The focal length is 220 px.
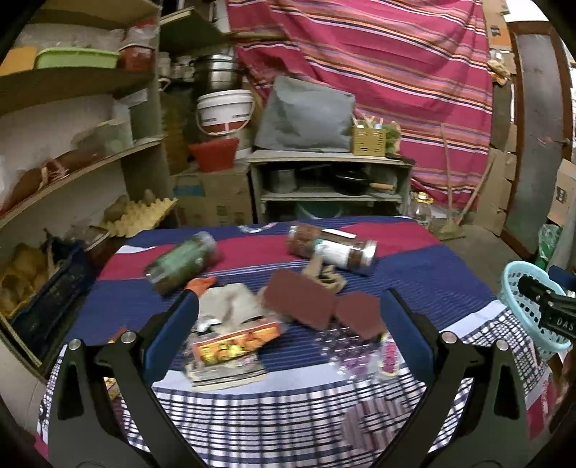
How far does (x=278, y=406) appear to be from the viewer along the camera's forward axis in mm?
167

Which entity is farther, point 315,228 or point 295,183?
point 295,183

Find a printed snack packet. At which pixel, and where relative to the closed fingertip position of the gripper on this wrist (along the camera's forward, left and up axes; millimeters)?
(234,347), offset (76, 56, -91)

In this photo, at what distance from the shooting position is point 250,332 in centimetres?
21.1

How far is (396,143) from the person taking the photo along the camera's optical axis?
3.395 feet

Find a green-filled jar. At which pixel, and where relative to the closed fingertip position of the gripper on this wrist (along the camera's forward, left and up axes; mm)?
(184, 261), offset (187, 161, -15)

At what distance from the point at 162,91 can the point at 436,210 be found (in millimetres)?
1836

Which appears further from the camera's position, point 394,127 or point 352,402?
point 394,127

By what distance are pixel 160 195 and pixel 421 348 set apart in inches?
39.50

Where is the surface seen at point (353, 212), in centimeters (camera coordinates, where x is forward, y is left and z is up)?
(123.9, -37.6, 9.7)

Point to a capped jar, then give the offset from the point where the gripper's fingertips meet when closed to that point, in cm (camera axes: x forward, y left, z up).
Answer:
[342,252], offset (19.5, -8.2, 0.0)

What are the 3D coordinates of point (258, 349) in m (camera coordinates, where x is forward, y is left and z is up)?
(0.231, 0.034, -0.140)

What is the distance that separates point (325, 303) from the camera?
25.1 cm

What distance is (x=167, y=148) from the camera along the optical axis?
2.714 ft

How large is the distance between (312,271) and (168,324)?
23.6cm

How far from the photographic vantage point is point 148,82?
614 millimetres

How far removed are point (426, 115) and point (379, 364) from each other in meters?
1.506

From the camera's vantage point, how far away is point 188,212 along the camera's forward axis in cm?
90.7

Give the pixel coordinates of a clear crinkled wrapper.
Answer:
[346,355]

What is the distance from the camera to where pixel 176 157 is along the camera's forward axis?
0.916 m

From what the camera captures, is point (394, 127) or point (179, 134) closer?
point (179, 134)
